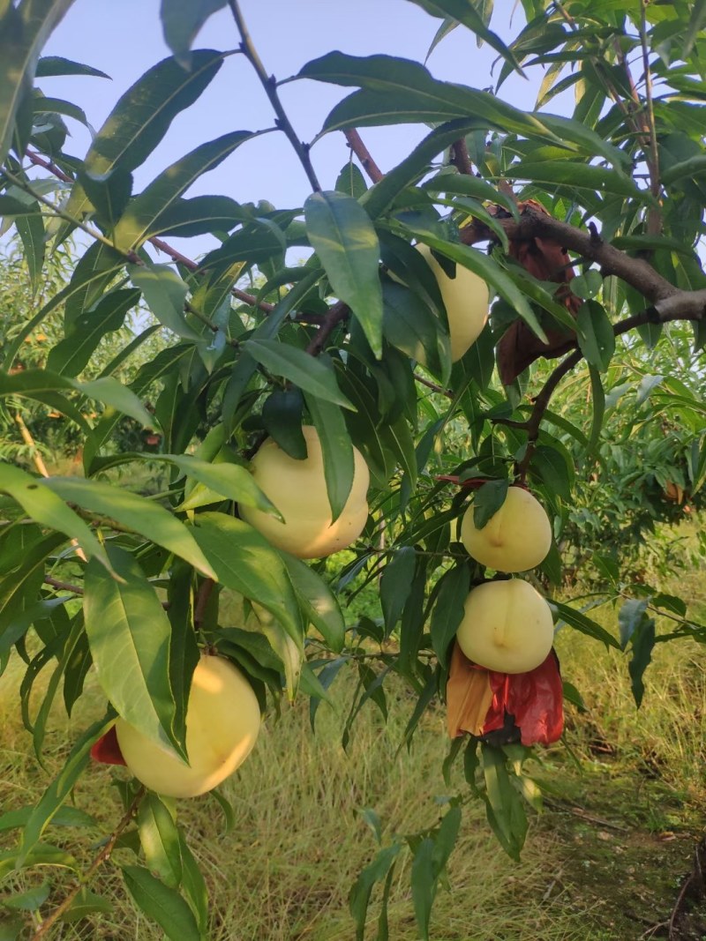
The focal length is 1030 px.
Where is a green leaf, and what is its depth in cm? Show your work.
Pixel: (413, 97)
Edges: (298, 74), (560, 138)
Size in pixels = sqrt((560 - 298)^2 + (138 - 74)^2) = 270 px
Physical size: about 14.3 cm
Depth = focal length * physical size / size in pixels = 1030 * 14.3 / 270 = 54.6 cm
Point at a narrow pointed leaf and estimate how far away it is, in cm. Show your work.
Pixel: (131, 645)
Edges: (110, 548), (155, 741)
Size in pixels = sqrt((155 - 110)^2 + (741 - 548)^2) = 198 px
Physical size: about 9.8 cm
Depth = focal length * physical size / size in pixels = 1030 * 9.8 / 198 = 51.0 cm
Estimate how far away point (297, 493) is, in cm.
61.6
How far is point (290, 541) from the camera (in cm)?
62.3
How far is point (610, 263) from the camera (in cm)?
76.8
